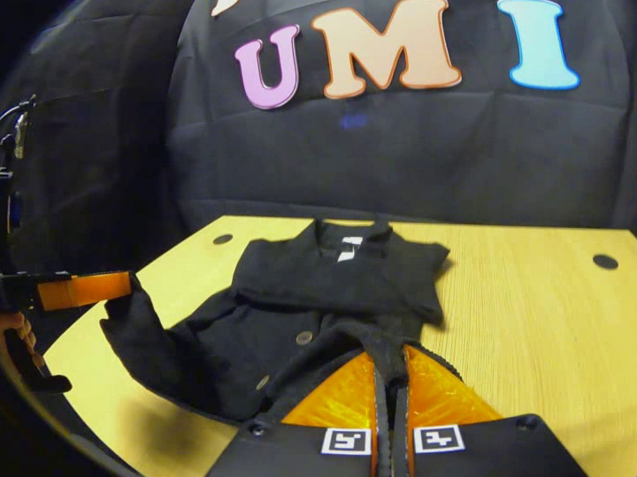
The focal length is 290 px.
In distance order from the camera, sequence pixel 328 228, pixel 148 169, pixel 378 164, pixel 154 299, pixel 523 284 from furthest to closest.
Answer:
pixel 148 169
pixel 378 164
pixel 328 228
pixel 154 299
pixel 523 284

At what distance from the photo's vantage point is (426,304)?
30.3cm

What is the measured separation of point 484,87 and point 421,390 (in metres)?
0.671

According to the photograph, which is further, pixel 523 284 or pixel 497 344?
pixel 523 284

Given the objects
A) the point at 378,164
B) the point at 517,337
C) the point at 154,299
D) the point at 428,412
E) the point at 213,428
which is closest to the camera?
the point at 428,412

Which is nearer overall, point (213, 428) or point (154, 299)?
point (213, 428)

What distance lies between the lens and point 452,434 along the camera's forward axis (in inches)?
2.24

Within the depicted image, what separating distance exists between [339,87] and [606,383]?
83.7cm

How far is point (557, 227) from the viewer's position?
515mm

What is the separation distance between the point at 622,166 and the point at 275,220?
0.878 metres

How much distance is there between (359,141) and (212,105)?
0.579 metres

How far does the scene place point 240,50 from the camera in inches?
29.05

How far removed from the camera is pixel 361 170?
0.740m

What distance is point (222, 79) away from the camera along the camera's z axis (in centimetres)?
81.8

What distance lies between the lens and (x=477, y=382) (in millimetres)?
217

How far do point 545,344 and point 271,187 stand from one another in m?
0.863

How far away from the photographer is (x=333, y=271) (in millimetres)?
402

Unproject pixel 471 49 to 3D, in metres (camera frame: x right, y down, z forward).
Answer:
(0.304, -0.491, 0.451)

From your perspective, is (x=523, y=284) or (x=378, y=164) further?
(x=378, y=164)

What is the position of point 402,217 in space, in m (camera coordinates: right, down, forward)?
(0.219, -0.064, 0.738)

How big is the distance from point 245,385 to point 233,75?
0.965 metres

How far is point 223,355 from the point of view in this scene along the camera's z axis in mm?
315

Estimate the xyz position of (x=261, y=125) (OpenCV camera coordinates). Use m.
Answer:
(-0.191, -0.391, 0.833)
